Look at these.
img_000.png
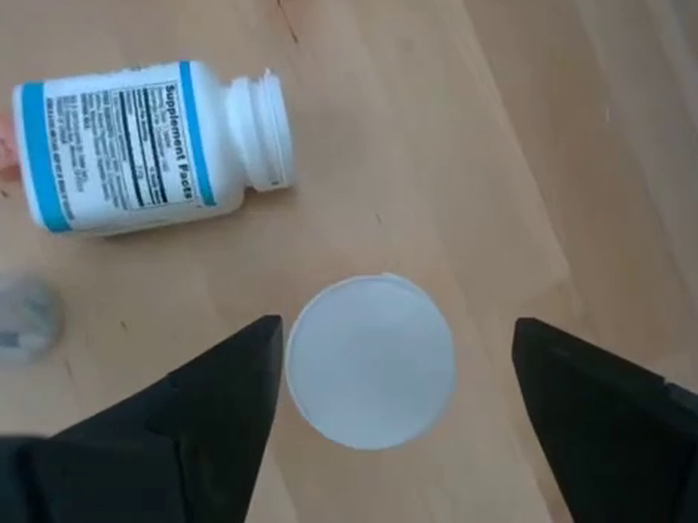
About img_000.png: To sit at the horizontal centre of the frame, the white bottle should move right.
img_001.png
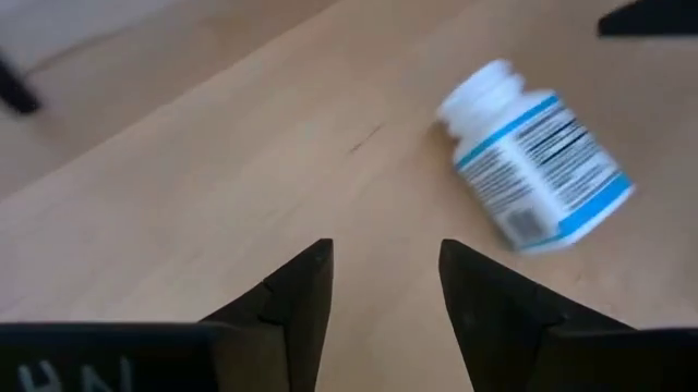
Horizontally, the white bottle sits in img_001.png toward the right.
